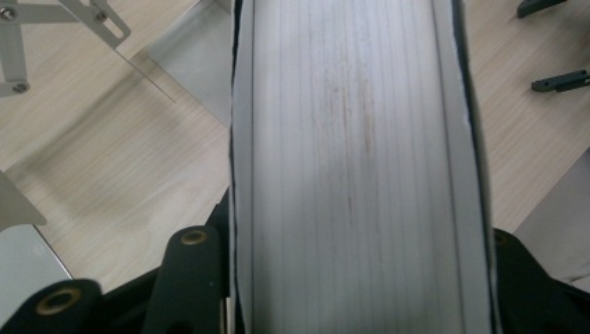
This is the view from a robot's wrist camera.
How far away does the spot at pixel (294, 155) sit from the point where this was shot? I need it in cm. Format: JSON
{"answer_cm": 6.7}

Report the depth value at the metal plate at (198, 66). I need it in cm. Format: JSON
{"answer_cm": 29.3}

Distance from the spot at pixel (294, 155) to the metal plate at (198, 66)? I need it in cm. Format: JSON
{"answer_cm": 26.3}

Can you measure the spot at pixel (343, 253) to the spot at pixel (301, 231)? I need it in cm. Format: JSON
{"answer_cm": 1.0}

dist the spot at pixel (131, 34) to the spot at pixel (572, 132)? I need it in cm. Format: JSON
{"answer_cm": 46.3}

